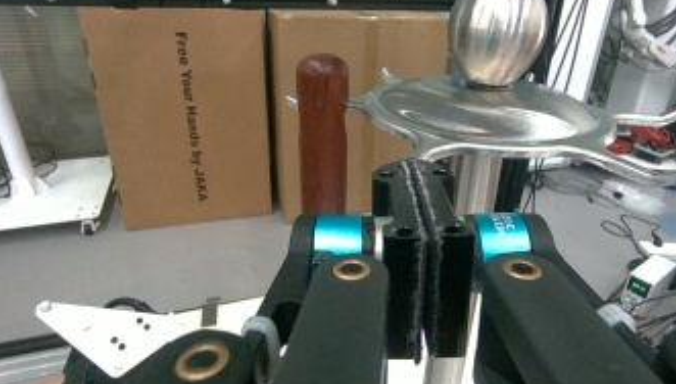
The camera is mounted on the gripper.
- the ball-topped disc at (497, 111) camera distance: 0.14 m
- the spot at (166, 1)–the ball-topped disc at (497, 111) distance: 1.04 m
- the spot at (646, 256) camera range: 1.85 m
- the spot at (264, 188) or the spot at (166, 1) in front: the spot at (166, 1)
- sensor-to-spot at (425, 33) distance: 1.83 m
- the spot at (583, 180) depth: 2.51 m
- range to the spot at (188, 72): 1.73 m
